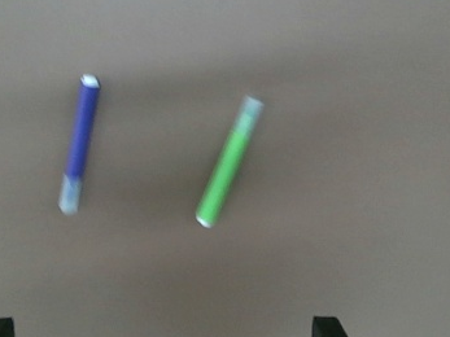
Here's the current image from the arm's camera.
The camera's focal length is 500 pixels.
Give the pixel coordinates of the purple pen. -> (78, 143)
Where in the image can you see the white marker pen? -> not in the image
